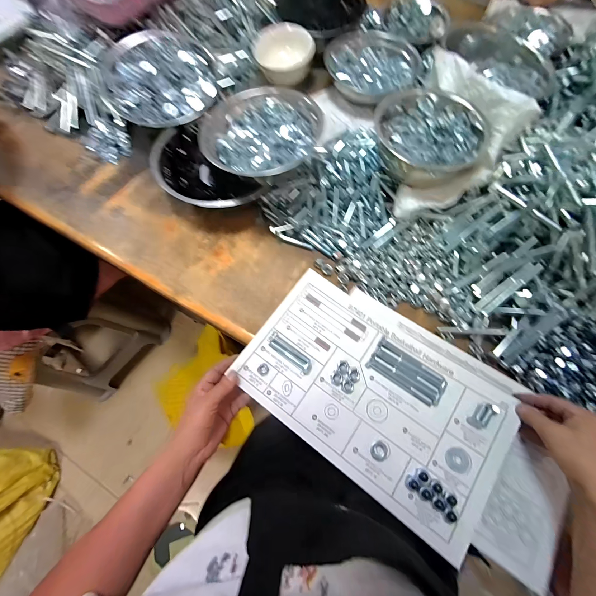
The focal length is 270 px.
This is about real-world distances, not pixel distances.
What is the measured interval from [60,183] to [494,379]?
3.047ft

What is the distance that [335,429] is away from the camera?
0.39 meters

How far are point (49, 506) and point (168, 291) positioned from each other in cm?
115.9

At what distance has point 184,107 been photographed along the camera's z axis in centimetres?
59.7

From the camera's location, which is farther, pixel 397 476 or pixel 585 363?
pixel 585 363

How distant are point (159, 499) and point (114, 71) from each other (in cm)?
84.0

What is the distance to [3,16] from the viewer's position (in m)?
0.94

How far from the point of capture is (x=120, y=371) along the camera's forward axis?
1.10 metres

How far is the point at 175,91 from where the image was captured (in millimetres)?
604

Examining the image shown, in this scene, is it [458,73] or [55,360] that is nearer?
[458,73]

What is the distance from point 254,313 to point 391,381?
9.77 inches

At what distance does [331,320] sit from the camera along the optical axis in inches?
17.82

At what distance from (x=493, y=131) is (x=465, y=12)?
1006mm

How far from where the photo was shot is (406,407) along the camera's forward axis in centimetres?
40.3

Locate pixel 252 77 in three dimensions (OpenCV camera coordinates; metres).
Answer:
(-0.121, -0.588, 0.723)

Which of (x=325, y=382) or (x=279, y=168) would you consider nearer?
(x=325, y=382)

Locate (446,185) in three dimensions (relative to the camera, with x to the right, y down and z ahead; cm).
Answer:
(23.6, -17.8, 42.9)

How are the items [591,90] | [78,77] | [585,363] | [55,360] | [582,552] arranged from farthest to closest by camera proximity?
1. [55,360]
2. [78,77]
3. [591,90]
4. [585,363]
5. [582,552]

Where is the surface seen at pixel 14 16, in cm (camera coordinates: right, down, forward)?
(-99.7, -99.1, 95.4)

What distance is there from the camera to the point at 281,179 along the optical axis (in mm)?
518

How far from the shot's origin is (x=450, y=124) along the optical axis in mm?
440

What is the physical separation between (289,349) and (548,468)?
38.4 cm

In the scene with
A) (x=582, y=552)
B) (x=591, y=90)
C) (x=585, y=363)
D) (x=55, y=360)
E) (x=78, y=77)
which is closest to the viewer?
(x=582, y=552)
